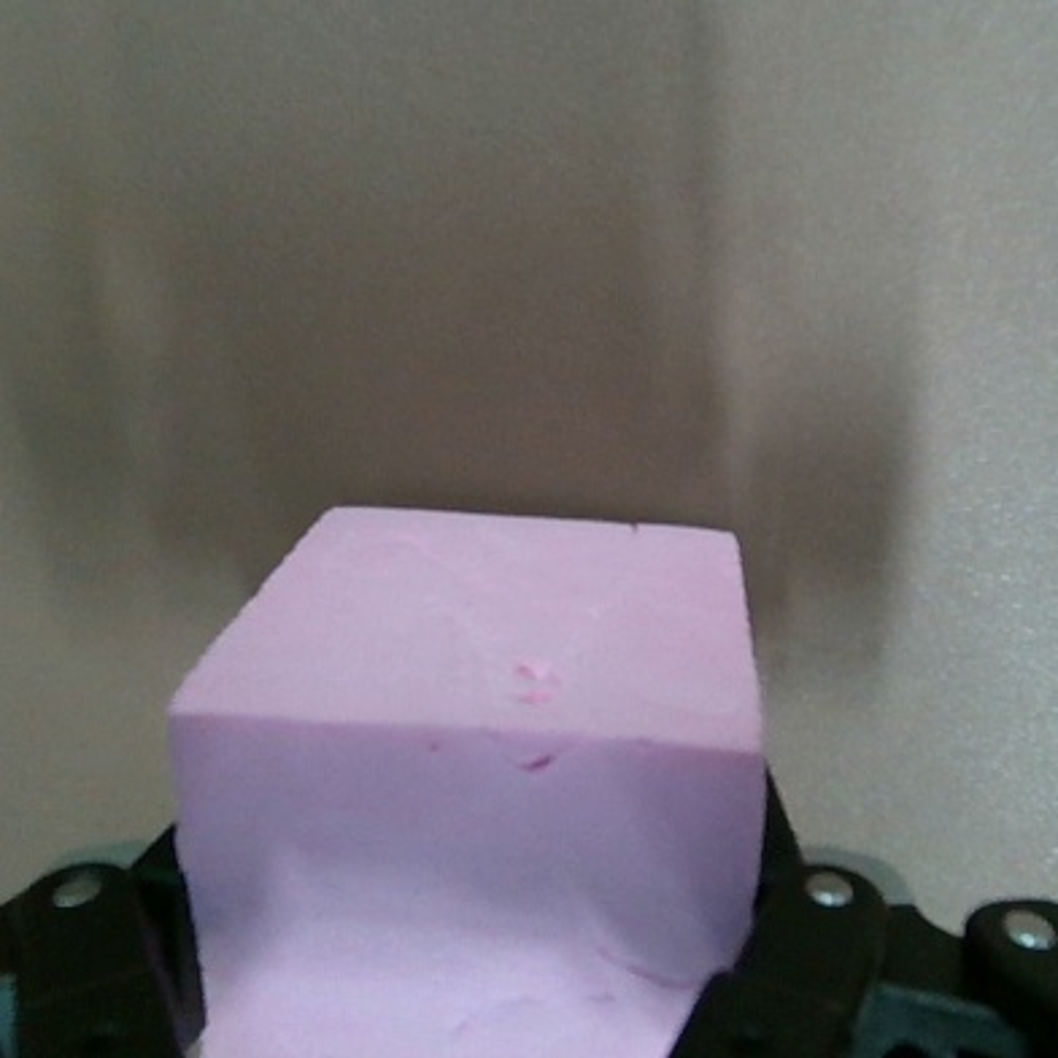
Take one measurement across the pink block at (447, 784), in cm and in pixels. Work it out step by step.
Physical size ≈ 6.4 cm
Opposite edges: (176, 784), (762, 784)
Size in pixels = 762 − 176 = 586 px
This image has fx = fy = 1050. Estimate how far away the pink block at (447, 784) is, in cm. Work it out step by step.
Distance from the camera = focal length × physical size ÷ size in pixels = 1050 × 6.4 ÷ 586 = 11.5 cm
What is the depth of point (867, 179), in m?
0.144
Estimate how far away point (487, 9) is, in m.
0.150
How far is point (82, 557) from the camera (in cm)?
18.2
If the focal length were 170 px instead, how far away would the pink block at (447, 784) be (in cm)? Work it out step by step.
Distance from the camera = focal length × physical size ÷ size in pixels = 170 × 6.4 ÷ 586 = 1.9 cm
